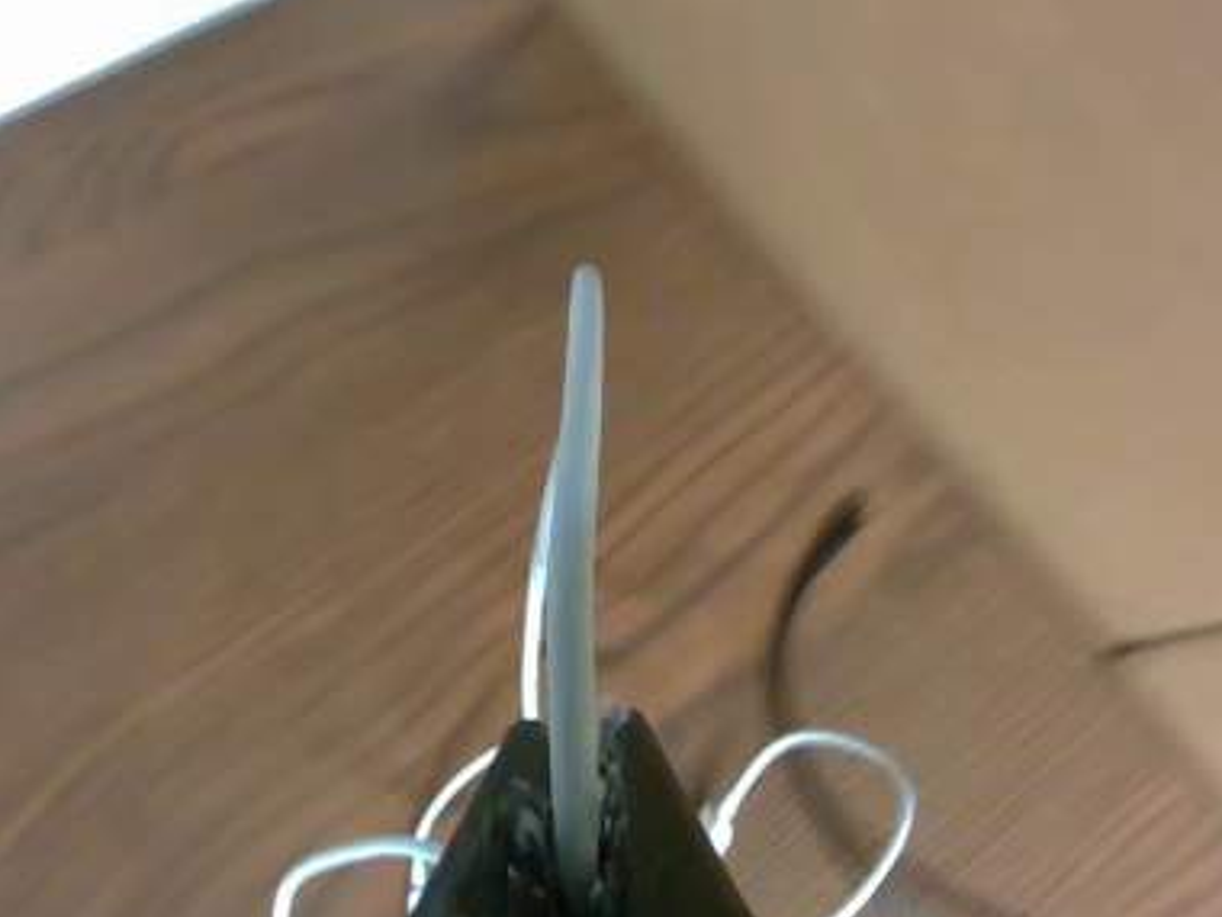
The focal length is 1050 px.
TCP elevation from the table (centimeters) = 26
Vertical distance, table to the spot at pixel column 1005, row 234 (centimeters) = 10
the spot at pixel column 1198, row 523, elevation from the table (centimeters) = 8
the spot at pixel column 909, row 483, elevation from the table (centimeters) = 0
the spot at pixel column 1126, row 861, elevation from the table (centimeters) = 0
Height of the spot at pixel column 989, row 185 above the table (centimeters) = 11
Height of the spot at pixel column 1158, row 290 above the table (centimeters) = 13
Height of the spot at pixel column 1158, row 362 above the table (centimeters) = 11
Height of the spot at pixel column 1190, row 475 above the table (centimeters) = 9
